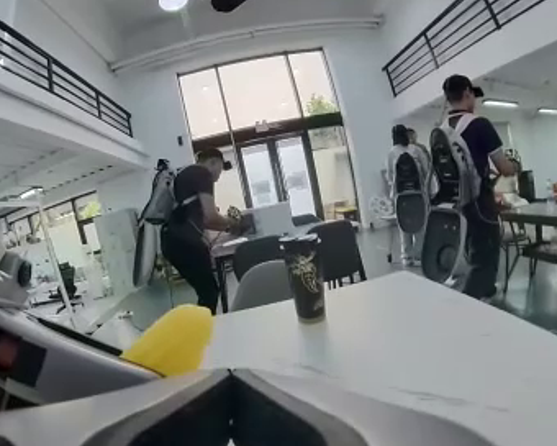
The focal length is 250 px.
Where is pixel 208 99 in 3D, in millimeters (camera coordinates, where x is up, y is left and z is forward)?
(2911, 1516, 5345)

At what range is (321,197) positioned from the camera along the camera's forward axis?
5.99m

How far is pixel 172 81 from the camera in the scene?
5.01m

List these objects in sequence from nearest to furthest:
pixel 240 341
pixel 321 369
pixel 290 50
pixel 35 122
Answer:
pixel 321 369, pixel 240 341, pixel 35 122, pixel 290 50

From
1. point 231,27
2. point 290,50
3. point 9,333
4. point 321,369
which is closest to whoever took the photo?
point 9,333

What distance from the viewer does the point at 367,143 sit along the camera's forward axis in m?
5.66

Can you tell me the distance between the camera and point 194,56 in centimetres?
503.0

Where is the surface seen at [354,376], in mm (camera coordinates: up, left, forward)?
(-236, -129, 348)

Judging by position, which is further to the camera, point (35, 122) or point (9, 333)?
point (35, 122)

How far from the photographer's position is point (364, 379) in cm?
33.7

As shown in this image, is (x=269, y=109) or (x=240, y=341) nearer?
(x=240, y=341)

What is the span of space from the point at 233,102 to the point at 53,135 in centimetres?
408.8

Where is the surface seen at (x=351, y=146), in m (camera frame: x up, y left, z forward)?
(1.746, -1.690, 5.689)

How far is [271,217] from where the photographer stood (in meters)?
1.97

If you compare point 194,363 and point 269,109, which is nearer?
point 194,363

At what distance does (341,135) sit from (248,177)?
2.47 meters

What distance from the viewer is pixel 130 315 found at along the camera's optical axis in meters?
2.71

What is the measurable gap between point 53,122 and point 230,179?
3.78 metres

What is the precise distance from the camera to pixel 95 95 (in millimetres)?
3486

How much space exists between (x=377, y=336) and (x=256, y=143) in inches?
221.24

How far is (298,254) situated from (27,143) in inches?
158.91

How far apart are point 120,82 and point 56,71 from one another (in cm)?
254.0

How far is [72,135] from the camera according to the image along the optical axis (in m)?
2.47
